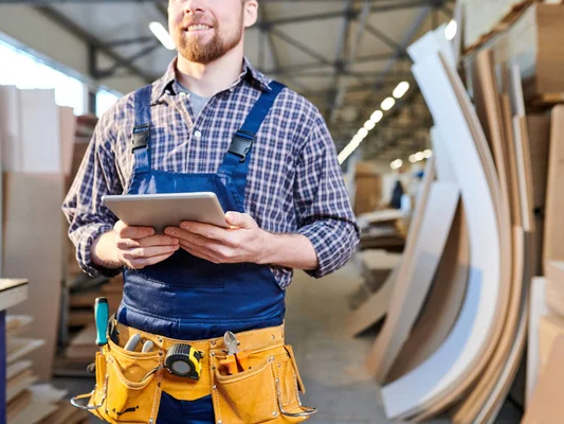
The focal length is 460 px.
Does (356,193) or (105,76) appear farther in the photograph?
(105,76)

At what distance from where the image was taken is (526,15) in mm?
2946

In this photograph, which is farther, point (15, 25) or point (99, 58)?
point (99, 58)

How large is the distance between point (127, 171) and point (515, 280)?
2.35 metres

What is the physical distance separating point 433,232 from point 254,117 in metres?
2.39

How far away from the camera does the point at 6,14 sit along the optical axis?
7802 millimetres

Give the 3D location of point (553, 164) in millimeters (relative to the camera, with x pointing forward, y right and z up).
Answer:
(2677, 1574, 273)

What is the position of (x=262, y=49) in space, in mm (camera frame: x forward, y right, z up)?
(9614, -399, 3394)

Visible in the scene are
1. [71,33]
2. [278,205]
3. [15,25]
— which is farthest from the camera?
[71,33]

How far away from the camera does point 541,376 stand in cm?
202

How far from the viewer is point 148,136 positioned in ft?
4.00

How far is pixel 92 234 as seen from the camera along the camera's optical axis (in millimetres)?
1273

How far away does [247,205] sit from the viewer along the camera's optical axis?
1.25 metres

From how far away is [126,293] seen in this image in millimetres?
1285

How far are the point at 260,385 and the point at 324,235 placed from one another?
1.39ft

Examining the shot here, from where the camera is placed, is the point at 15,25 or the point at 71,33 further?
the point at 71,33

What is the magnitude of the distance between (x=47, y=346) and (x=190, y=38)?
2.58 m

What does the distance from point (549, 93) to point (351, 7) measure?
6.26m

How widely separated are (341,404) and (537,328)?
4.54 ft

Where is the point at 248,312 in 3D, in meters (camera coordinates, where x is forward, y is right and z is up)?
(1.21, -0.09, -0.26)

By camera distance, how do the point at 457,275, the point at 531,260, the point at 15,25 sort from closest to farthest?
the point at 531,260 < the point at 457,275 < the point at 15,25

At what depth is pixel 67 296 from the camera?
348cm

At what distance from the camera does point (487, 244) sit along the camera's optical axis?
9.29 ft
